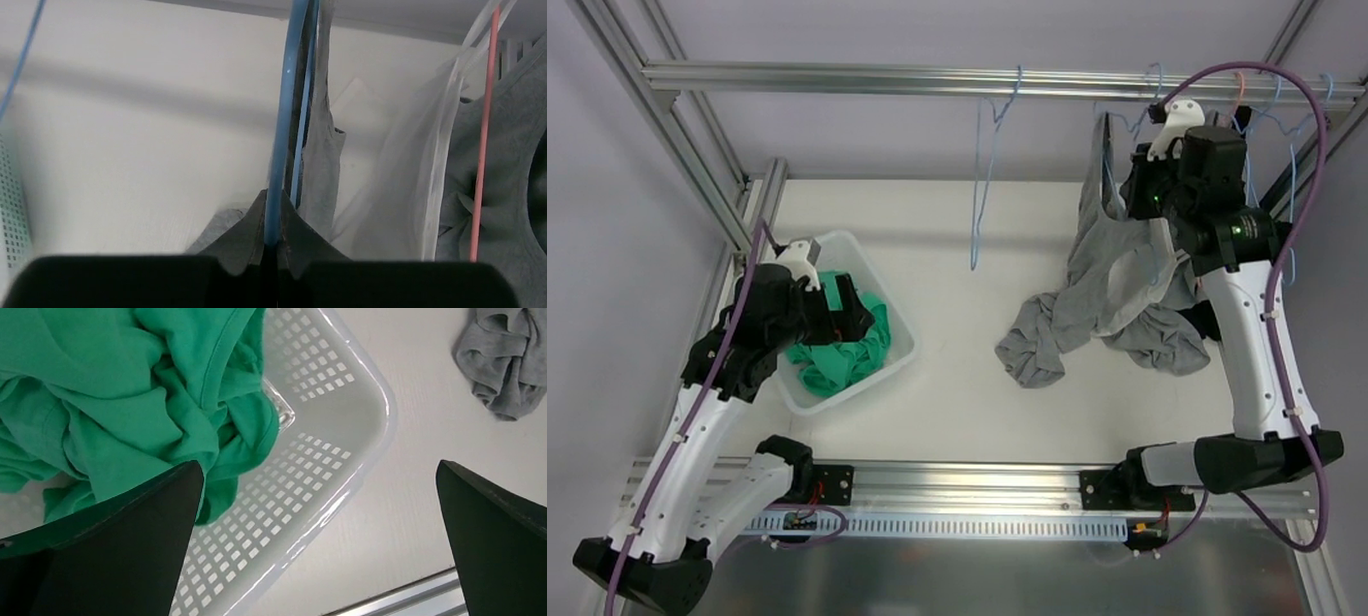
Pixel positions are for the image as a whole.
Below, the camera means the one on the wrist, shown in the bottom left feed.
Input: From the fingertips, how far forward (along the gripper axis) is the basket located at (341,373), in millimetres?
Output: 134mm
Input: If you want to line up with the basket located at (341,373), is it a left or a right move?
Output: Right
